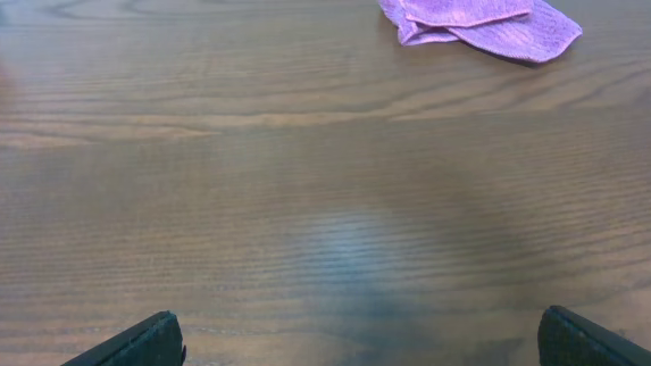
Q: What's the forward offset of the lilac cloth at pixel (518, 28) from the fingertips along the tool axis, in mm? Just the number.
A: 326
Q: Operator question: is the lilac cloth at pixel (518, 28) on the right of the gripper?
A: Yes.
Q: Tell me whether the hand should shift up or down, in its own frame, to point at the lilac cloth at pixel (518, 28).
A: up
